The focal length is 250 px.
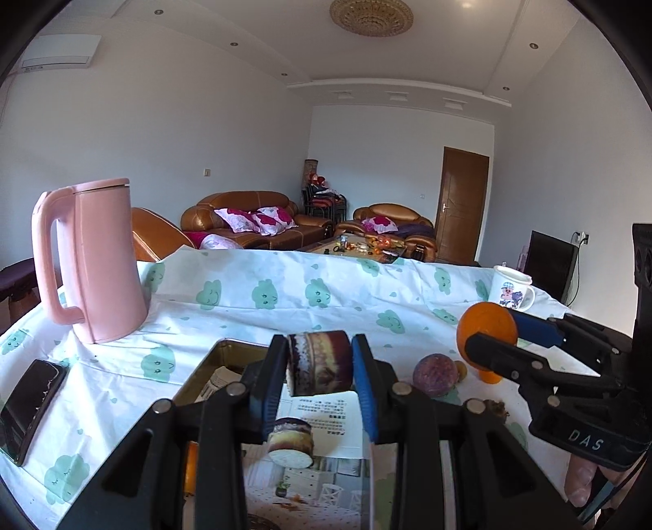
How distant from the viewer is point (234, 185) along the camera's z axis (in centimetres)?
299.5

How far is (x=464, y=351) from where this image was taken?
13.0 cm

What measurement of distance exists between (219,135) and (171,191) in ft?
3.14

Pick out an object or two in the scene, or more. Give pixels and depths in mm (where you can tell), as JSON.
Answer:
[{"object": "pink kettle", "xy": [92, 261]}, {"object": "purple round fruit", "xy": [435, 374], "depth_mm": 217}, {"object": "metal tray", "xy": [228, 349], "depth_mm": 235}, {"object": "dark phone", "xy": [31, 408]}]

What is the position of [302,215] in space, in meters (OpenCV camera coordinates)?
(-0.243, -0.958, 3.698)

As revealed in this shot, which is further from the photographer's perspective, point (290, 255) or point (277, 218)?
point (277, 218)

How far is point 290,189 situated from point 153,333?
426.0 centimetres

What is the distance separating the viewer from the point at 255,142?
10.197ft

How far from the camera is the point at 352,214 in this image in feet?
14.57

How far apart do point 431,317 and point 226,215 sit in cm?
237.7

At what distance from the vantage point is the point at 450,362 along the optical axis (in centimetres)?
22.5

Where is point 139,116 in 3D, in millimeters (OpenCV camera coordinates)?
(-1669, -1509, 1486)

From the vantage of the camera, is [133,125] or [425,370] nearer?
[425,370]

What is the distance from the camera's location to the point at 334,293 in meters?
0.44

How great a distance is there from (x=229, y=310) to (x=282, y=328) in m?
0.10

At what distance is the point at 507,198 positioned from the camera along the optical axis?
2.71 meters

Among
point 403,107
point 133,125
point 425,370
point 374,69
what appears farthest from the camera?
point 403,107

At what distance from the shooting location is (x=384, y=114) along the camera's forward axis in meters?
3.74
